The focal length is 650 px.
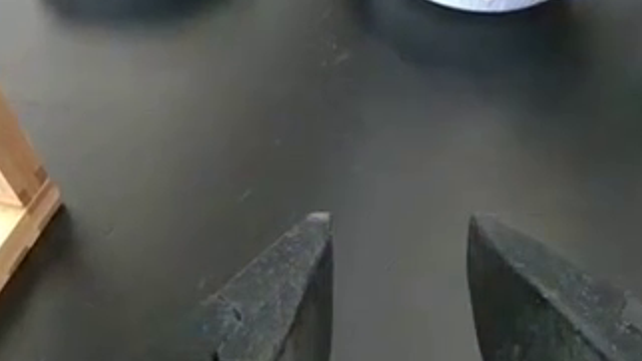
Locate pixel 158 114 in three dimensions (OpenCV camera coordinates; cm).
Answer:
(-8.8, -3.6, 35.2)

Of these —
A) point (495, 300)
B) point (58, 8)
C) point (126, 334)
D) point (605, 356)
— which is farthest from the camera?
point (58, 8)

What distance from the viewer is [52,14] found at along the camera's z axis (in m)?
0.415

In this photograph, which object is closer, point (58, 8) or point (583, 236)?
point (583, 236)

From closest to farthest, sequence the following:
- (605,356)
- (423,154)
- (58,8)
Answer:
1. (605,356)
2. (423,154)
3. (58,8)

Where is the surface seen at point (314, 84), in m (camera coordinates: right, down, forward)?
(-0.004, -0.054, 0.361)

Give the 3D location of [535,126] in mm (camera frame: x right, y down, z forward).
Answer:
(112, -28, 333)

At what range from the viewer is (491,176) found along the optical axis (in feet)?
1.033

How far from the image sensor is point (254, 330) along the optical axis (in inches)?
2.66

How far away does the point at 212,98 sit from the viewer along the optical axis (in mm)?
358

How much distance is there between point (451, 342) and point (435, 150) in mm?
102

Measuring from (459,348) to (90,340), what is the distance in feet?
0.494

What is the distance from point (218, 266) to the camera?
0.957ft

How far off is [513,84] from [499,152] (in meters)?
0.052

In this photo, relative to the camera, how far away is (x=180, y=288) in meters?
0.286

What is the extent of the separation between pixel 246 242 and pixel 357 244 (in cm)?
5.1

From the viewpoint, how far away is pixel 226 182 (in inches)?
12.63

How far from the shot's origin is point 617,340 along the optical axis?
65mm

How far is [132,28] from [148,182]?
0.127 metres

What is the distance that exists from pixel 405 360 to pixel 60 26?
0.975 feet

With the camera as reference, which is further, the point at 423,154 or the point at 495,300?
the point at 423,154

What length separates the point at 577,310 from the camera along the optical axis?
0.071m

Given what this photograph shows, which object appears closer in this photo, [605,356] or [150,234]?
[605,356]
